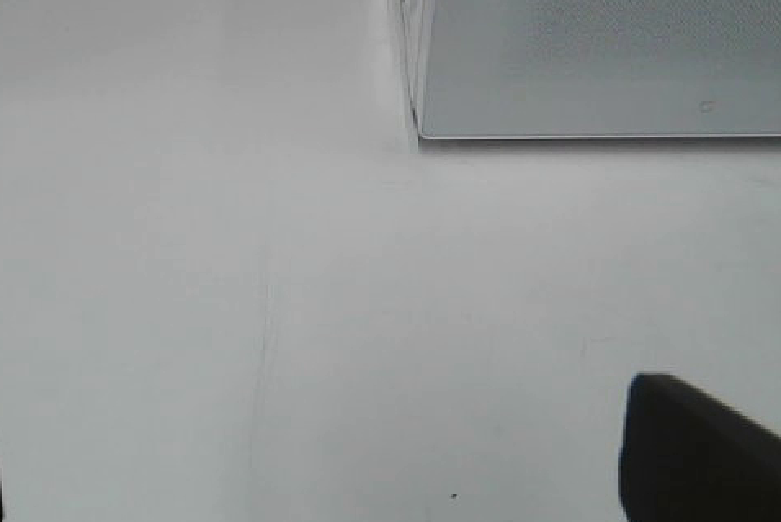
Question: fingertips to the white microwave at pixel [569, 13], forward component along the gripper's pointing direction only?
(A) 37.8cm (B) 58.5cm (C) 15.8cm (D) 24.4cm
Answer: (A)

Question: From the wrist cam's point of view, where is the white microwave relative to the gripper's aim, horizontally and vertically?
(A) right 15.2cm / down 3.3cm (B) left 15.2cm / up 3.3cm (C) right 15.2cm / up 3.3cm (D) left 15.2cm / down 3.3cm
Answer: (C)

